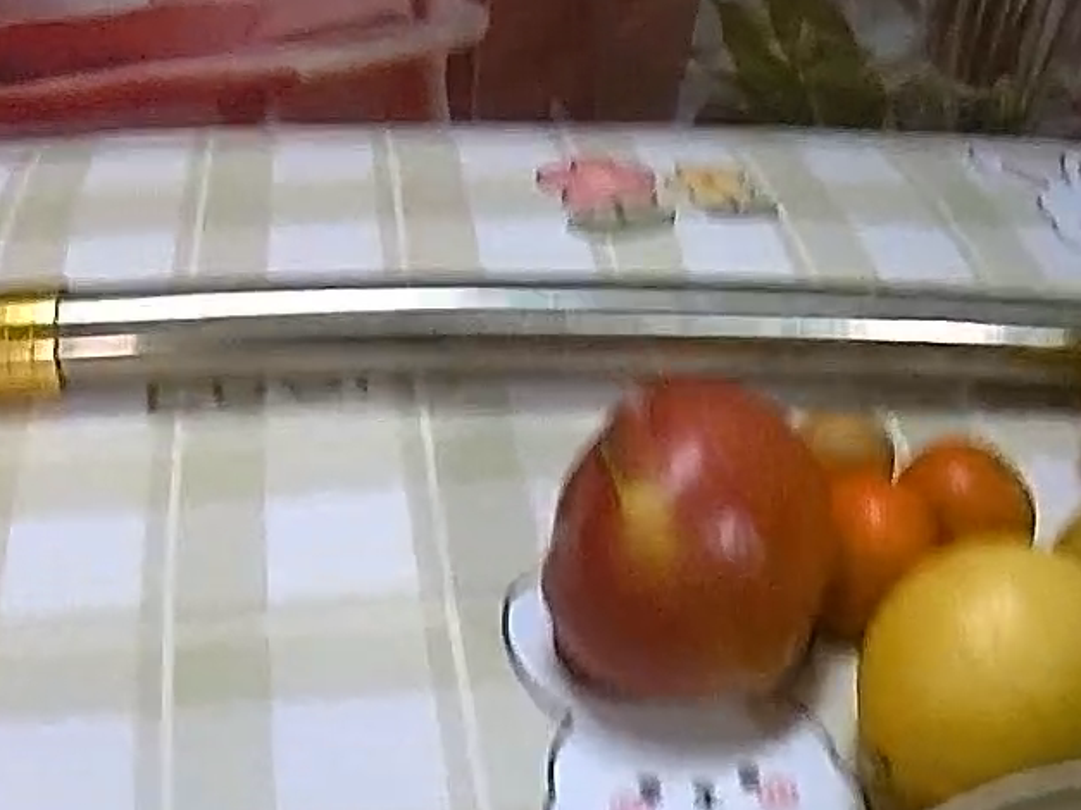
> How wide do my fingers need to spread to hold the red apple (centimeters)?
6.0 centimetres
> the depth at the red apple (centimeters)?
25.1 centimetres
